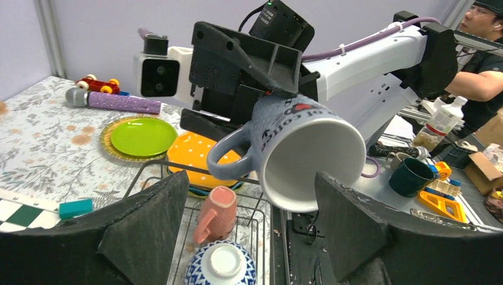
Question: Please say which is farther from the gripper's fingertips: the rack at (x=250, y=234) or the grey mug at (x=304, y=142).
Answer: The rack

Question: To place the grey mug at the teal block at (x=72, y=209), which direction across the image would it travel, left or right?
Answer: Left

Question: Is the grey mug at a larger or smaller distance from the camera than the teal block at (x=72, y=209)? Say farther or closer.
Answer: Closer

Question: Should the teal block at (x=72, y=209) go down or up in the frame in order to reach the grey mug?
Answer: Up

